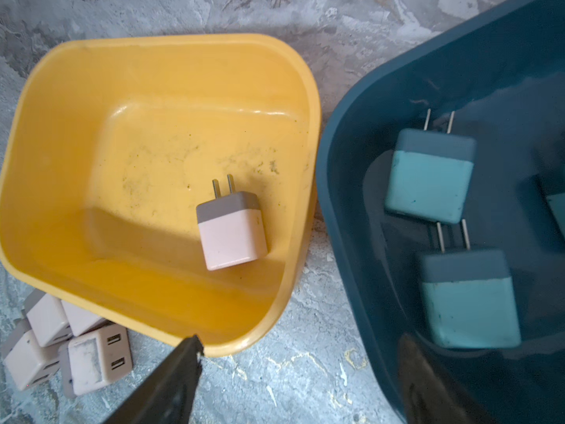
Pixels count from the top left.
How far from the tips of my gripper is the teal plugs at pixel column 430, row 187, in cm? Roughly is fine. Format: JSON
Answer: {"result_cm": 11}
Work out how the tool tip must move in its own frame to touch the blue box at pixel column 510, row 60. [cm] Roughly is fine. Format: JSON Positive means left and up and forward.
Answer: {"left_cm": -11, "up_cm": 9, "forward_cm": 10}
